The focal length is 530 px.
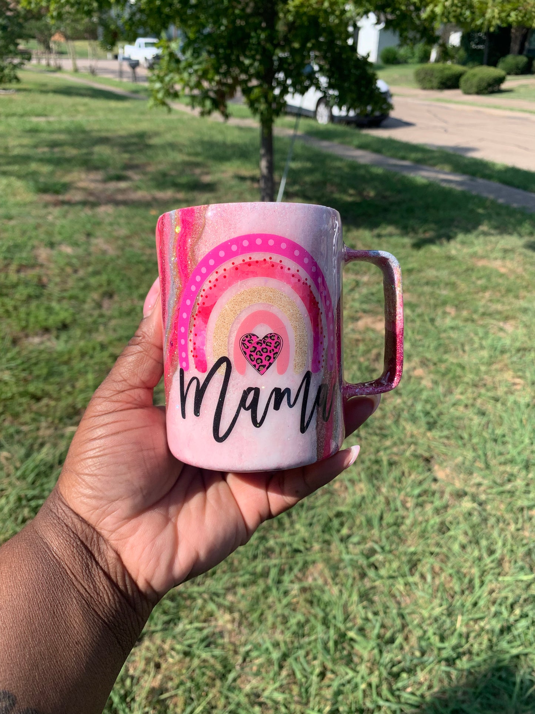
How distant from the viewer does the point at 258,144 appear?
9273mm

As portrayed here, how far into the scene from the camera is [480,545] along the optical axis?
2363 mm

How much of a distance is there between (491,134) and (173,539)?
1427cm

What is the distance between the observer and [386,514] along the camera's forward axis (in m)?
2.50

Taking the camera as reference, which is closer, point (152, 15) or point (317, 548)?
point (317, 548)

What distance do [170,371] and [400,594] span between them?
1.47m

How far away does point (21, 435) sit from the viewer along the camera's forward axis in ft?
8.99

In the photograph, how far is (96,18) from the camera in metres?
5.70

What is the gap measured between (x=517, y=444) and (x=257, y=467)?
2.16 meters

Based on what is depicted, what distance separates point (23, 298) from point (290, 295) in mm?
3099

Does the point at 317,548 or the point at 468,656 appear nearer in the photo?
the point at 468,656

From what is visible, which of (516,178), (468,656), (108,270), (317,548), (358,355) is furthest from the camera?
(516,178)

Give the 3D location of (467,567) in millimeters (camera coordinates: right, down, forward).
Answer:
(858, 901, 2268)

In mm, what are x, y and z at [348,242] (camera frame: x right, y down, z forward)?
(788, -1110, 5117)

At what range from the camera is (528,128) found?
13.1m

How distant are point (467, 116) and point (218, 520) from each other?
1790 centimetres

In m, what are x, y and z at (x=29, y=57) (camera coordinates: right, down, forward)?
(-6.59, -8.29, 14.67)

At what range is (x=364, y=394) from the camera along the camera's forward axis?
61.2 inches

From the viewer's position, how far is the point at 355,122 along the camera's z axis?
1356 centimetres

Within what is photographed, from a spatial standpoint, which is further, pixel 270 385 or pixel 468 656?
pixel 468 656

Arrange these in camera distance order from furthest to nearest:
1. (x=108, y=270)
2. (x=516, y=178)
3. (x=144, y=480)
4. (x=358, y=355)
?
(x=516, y=178) → (x=108, y=270) → (x=358, y=355) → (x=144, y=480)

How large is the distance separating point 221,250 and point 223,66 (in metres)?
4.07

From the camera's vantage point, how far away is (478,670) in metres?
1.92
